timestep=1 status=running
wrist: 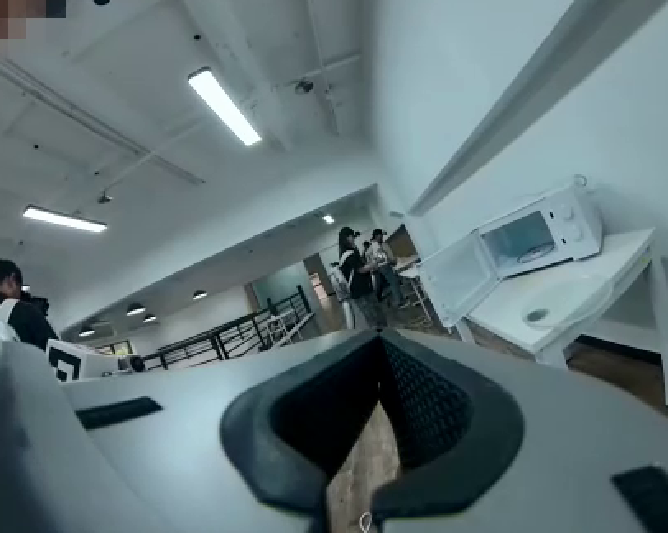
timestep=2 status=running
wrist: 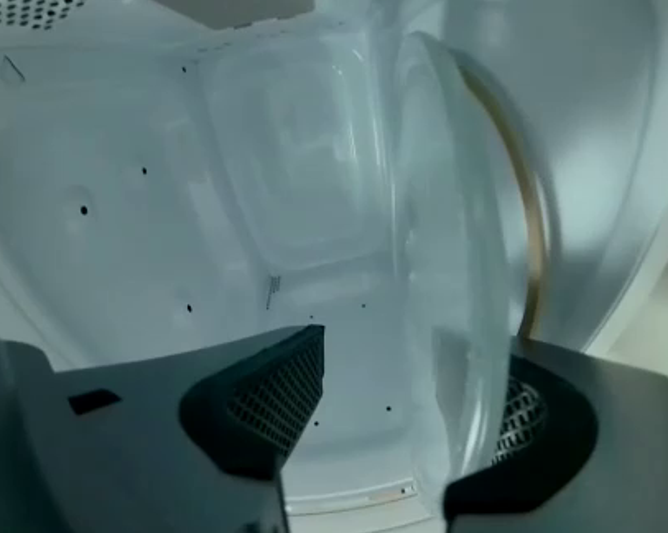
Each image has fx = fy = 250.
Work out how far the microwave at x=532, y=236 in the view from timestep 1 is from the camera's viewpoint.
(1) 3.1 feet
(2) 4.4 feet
1
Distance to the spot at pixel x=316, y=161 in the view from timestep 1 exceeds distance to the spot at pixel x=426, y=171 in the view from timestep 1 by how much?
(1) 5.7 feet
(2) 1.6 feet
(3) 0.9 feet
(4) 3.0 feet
1
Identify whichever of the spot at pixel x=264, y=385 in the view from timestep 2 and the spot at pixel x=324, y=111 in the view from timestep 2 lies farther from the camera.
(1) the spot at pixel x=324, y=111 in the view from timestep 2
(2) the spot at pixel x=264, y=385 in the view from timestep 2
1
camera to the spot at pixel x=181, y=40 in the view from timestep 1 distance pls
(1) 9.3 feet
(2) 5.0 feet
2
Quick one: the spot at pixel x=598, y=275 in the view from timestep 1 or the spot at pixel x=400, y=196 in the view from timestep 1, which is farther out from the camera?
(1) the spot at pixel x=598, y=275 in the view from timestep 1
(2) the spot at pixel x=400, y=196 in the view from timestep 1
2
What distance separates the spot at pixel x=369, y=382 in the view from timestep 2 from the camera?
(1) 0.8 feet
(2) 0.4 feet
1
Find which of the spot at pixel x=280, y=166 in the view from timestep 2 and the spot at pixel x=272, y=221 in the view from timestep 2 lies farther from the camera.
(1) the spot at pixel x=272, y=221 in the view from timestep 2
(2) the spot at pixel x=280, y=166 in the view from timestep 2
1
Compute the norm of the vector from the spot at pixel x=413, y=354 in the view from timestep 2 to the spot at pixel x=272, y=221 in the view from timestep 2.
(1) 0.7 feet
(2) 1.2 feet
1
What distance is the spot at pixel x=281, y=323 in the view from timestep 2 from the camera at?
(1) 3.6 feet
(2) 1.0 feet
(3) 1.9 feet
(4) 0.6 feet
2
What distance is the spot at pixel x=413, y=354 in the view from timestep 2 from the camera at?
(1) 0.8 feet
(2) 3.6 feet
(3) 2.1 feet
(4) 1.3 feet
1
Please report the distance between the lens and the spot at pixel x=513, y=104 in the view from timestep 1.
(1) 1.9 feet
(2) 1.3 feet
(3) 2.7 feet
3
